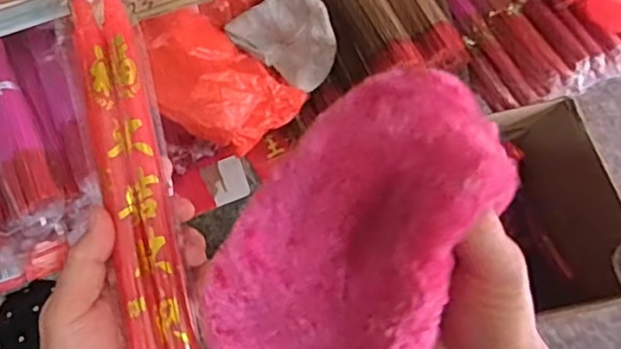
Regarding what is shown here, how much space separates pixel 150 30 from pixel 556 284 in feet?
2.65

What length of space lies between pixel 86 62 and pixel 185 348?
0.523ft

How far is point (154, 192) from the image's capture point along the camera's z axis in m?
0.30

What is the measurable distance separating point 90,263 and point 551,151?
3.102 feet

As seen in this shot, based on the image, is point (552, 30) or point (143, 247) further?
point (552, 30)

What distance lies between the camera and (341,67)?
0.99m

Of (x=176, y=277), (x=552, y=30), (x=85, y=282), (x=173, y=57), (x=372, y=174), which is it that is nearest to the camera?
(x=372, y=174)

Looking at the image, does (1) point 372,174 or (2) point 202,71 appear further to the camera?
(2) point 202,71

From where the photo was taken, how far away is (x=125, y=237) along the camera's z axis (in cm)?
29.3

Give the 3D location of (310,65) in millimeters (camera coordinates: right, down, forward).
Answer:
(-7, -175, 956)

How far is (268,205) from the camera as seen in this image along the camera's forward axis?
24.2 centimetres

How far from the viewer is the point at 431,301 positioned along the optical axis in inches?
9.22

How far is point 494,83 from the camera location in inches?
44.00

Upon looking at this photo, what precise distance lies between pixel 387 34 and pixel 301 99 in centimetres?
16.2

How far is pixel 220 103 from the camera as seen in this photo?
0.83m

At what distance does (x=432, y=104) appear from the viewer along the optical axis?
24.4 cm

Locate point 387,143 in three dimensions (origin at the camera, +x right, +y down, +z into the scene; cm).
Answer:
(2.6, -1.2, 23.3)

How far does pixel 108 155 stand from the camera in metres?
0.30

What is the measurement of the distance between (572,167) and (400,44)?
35.4cm

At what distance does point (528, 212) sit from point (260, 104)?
0.55 m

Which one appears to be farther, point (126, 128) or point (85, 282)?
point (126, 128)

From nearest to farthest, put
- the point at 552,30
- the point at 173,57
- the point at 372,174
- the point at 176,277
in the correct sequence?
the point at 372,174 → the point at 176,277 → the point at 173,57 → the point at 552,30

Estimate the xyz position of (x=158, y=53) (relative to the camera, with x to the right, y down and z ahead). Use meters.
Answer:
(-0.225, -0.179, 0.845)
